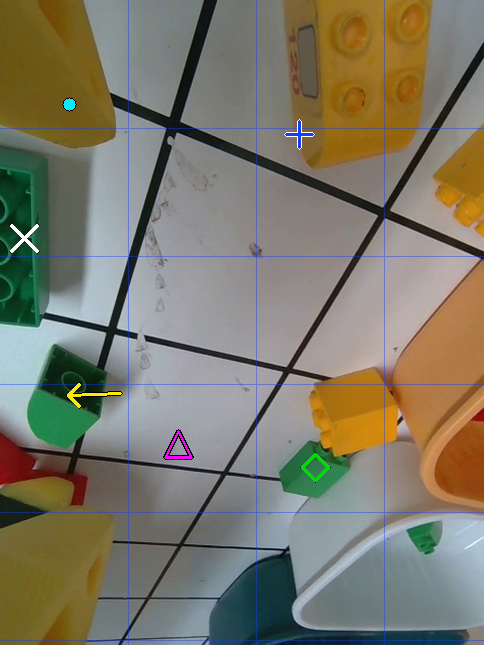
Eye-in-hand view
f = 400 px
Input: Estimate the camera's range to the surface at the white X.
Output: About 15.0 cm
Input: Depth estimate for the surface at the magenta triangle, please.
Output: About 25.4 cm
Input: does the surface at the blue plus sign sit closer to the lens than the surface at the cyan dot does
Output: No
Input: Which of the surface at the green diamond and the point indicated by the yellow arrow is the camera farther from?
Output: The surface at the green diamond
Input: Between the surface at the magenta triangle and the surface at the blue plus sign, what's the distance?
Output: About 19.2 cm
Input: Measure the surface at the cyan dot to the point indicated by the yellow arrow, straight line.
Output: About 14.0 cm
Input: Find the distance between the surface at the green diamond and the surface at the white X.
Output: About 21.8 cm
